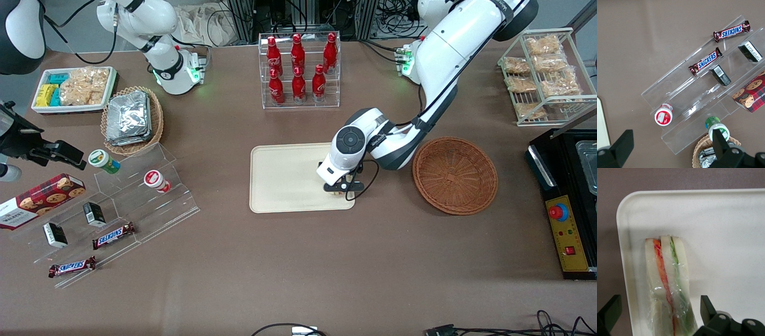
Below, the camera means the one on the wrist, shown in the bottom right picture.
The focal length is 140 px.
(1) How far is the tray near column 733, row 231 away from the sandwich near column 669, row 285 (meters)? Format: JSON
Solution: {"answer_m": 0.115}
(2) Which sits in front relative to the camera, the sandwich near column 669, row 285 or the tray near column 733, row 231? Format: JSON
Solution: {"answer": "sandwich"}
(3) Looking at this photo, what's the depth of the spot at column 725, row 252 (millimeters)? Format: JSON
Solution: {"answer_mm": 199}
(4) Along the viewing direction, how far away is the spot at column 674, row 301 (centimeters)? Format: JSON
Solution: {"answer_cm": 14.6}
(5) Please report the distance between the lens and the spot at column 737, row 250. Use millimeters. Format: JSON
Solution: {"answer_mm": 200}
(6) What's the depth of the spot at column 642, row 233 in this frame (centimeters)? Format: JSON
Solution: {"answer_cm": 18.4}
